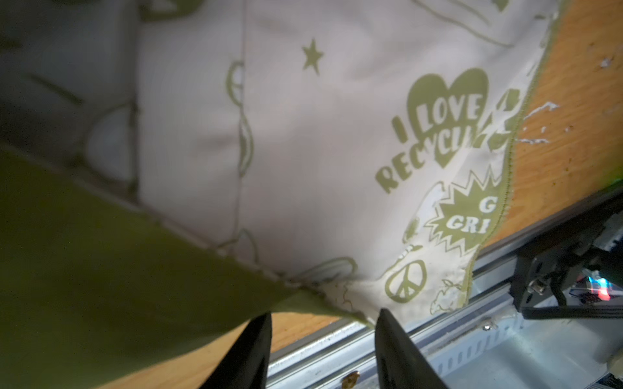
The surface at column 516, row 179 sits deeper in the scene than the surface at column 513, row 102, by 4.3 centimeters.
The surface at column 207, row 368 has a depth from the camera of 11.9 centimeters.
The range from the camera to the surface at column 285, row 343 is 13.2 centimeters.
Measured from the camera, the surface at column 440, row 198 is 10.7 centimeters away.
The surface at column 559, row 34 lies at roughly 10.6 centimeters from the camera.
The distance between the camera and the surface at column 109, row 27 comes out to 4.9 centimeters.
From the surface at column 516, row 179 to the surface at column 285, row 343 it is 17.3 centimeters.
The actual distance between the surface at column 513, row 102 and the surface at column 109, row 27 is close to 14.1 centimeters.
